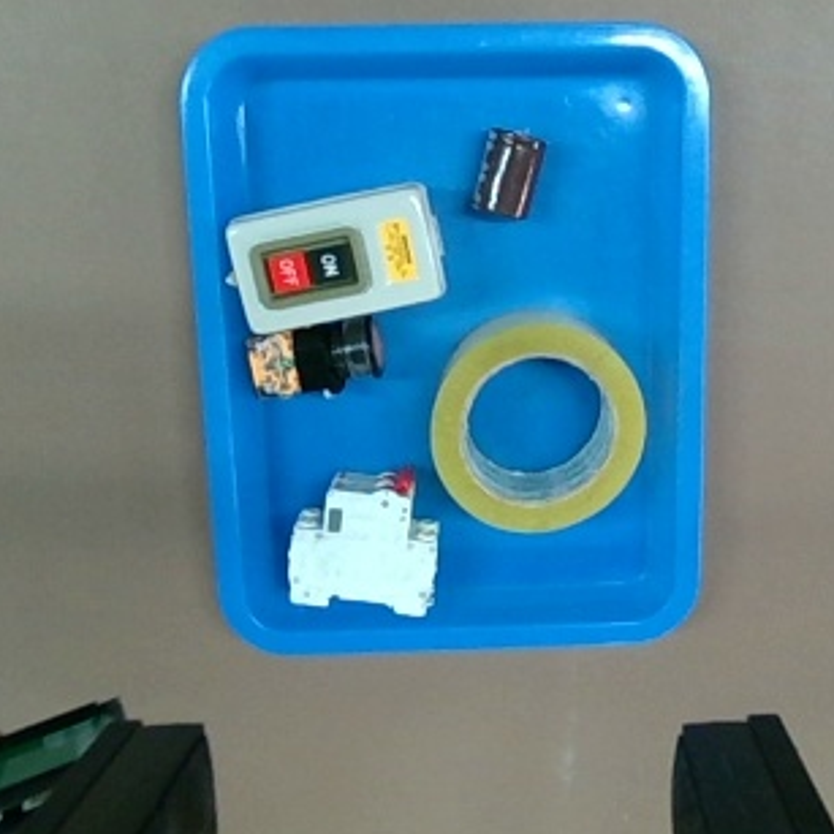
Suppose you stand behind the camera facing the same way. Which shoulder, right or left, is the tape closer to?
Answer: right
If the robot must push one through a tight opening, which is the safer choice, the blue tray at (300, 115) or the tape?
Answer: the tape
